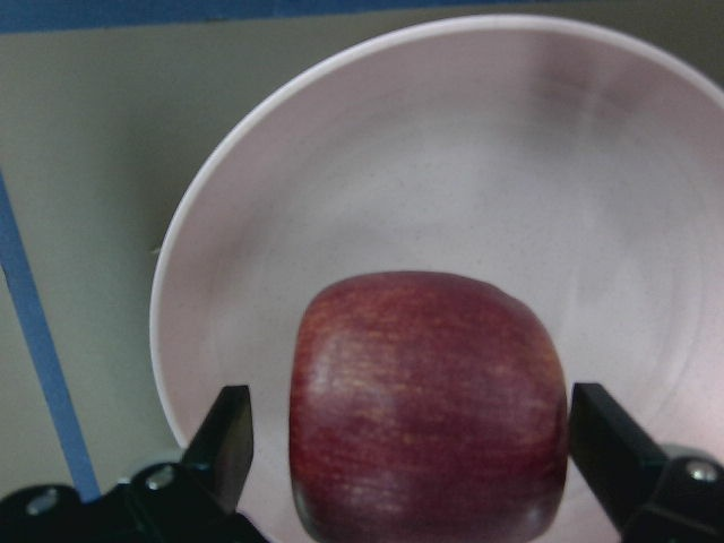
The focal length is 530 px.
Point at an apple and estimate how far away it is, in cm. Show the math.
Location: (427, 406)
Edge pixels: (290, 407), (566, 407)
Size in pixels = 566 − 290 = 276 px
True size ≈ 6.3 cm
Depth = focal length × true size / size in pixels = 530 × 6.3 / 276 = 12.1 cm
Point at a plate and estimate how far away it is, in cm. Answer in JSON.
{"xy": [453, 147], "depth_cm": 15.7}
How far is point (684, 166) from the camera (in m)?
0.15
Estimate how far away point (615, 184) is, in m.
0.16
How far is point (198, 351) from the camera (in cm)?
17.1
